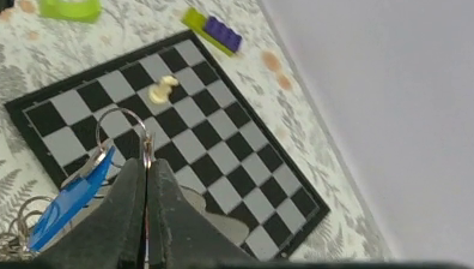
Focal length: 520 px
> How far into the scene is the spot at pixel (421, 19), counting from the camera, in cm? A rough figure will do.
Looks like 74cm.
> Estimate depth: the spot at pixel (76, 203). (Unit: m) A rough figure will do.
It's 0.14m away.
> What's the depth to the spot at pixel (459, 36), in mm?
Roughly 713mm.
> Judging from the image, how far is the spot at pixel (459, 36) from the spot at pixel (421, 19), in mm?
56mm
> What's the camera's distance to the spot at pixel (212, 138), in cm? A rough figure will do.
About 65cm.
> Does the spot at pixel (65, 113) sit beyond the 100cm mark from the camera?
no
